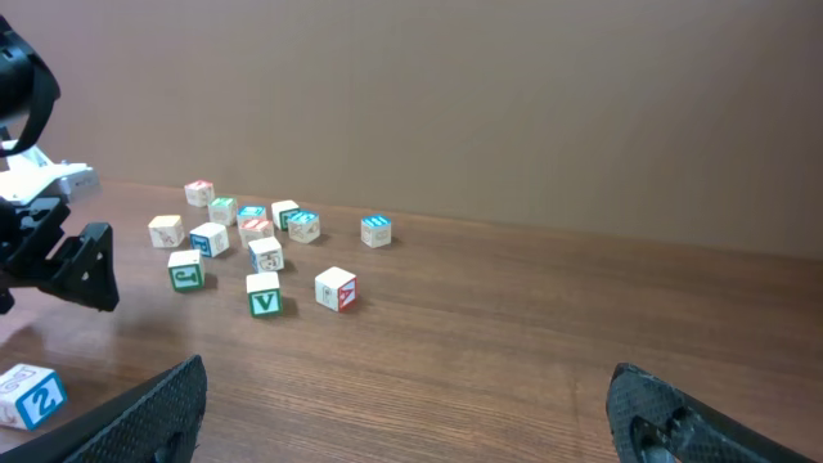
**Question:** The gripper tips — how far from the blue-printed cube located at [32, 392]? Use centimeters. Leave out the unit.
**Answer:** 31.6

